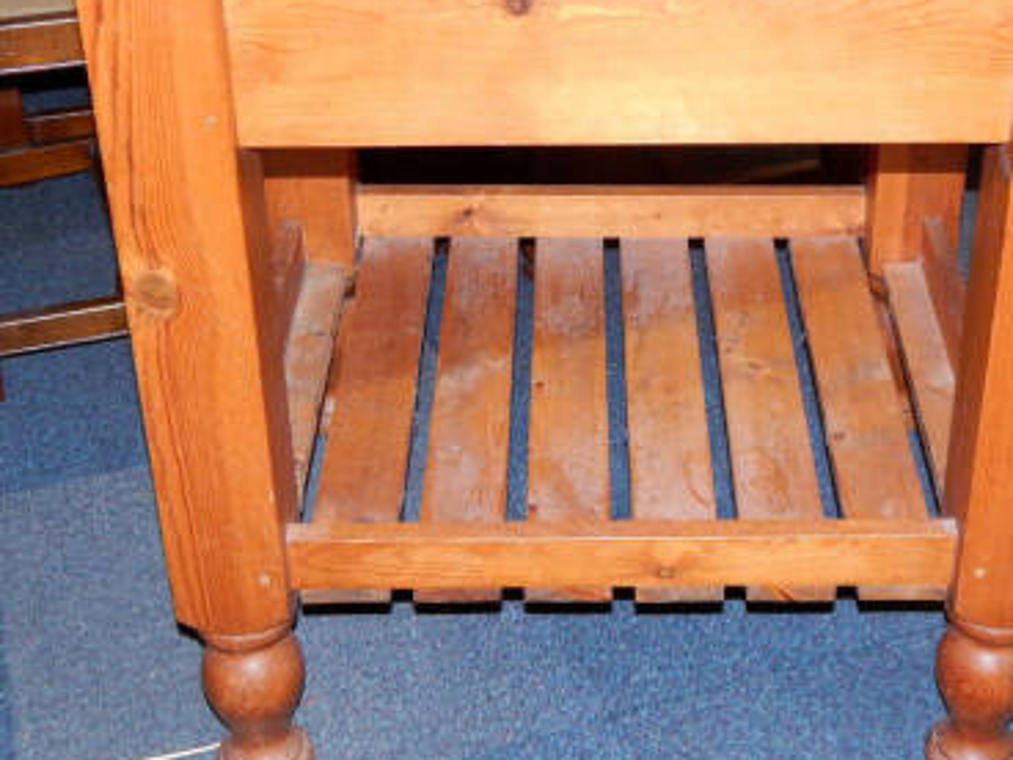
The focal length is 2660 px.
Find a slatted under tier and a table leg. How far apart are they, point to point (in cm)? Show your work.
Slatted under tier: at (604, 400), depth ≈ 208.5 cm
Table leg: at (199, 323), depth ≈ 166.4 cm
Difference in the image plane ≈ 25.9 cm
Depth difference = 208.5 - 166.4 = 42.1 cm
Distance = √(difference in the image plane² + depth difference²) = √(25.9² + 42.1²) = 49.4 cm
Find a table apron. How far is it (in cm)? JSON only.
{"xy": [623, 34], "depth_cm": 157.2}
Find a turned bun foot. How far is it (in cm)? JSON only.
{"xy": [981, 706], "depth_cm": 183.9}
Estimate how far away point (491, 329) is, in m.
2.149
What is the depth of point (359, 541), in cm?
179.8
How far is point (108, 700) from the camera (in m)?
1.977
